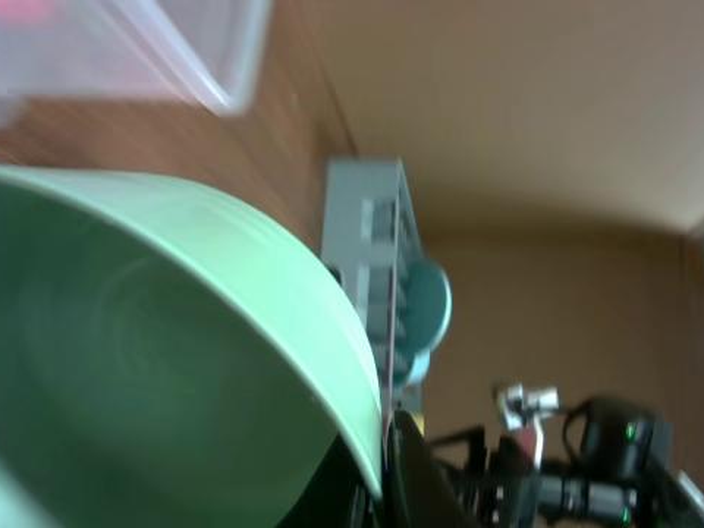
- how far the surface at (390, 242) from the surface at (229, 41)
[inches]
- 18.0 in
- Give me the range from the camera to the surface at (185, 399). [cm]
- 13.1 cm
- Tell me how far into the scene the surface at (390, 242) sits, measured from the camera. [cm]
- 61.9 cm
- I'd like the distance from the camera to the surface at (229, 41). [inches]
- 6.8 in
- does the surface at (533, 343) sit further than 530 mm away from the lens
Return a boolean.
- true
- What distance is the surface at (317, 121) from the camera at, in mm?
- 617 mm
